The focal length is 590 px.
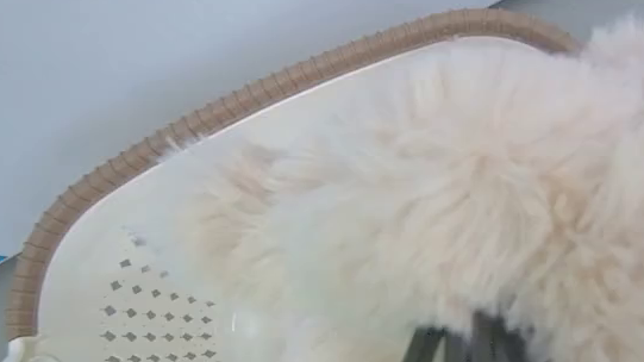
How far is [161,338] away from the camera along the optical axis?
351 millimetres

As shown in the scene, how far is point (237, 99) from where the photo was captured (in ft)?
0.94

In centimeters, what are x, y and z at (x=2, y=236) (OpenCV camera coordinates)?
(-19.8, 3.8, 42.9)

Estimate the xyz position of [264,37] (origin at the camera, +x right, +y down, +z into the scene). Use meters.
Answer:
(-0.028, -0.074, 0.336)

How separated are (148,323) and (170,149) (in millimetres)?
110

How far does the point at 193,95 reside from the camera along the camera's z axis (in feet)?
1.19

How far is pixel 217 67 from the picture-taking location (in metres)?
0.34

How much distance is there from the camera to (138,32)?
0.30 meters

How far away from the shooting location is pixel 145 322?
348 mm

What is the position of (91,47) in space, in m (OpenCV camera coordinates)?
(-0.099, -0.058, 0.304)

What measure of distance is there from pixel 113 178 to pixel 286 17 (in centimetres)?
11.6

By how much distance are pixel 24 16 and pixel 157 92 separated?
0.08 m

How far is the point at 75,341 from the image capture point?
316 millimetres

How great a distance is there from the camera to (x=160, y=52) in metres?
0.32

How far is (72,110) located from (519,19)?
227 mm

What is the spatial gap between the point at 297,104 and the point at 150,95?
100 mm

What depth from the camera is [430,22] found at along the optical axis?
26.1 cm
